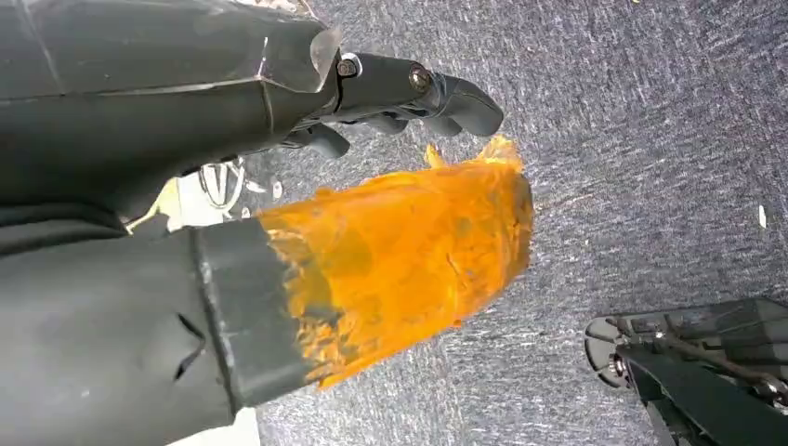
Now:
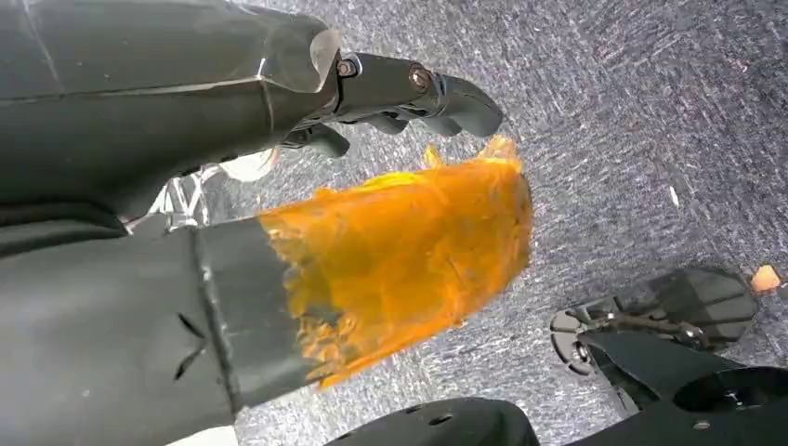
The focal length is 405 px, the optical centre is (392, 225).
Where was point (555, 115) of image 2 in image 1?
[636, 104]
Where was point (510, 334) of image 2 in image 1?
[539, 330]
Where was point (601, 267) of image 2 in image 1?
[656, 279]
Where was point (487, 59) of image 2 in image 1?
[568, 29]
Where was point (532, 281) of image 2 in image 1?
[575, 280]
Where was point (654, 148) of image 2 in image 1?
[751, 158]
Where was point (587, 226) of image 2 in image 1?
[649, 233]
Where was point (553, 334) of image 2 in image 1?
[587, 338]
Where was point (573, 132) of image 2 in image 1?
[655, 127]
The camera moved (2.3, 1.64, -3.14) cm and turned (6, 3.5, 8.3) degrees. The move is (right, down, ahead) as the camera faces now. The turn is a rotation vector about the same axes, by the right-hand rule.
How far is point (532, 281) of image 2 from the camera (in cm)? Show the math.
Same point in image 1: (575, 280)
Lens distortion: small
Without the rotation = (575, 280) rotated by (-6, -3.5, -8.3) degrees = (558, 297)
Shift in x = 558 - 532 = 26 px
Pixels from centre = 558 - 392 = 166 px
Depth = (focal length * move right - pixels from centre * move ahead) / shift = (405 * 2.3 - 166 * (-3.14)) / 26 = (931.5 - (-521.24)) / 26 = 1452.74 / 26 = 55.9 cm
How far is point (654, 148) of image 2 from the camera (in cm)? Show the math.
Same point in image 1: (751, 158)
Lens distortion: small
Without the rotation = (751, 158) rotated by (-6, -3.5, -8.3) degrees = (694, 157)
Shift in x = 694 - 654 = 40 px
Pixels from centre = 694 - 392 = 302 px
Depth = (focal length * move right - pixels from centre * move ahead) / shift = (405 * 2.3 - 302 * (-3.14)) / 40 = (931.5 - (-948.28)) / 40 = 1879.78 / 40 = 47.0 cm
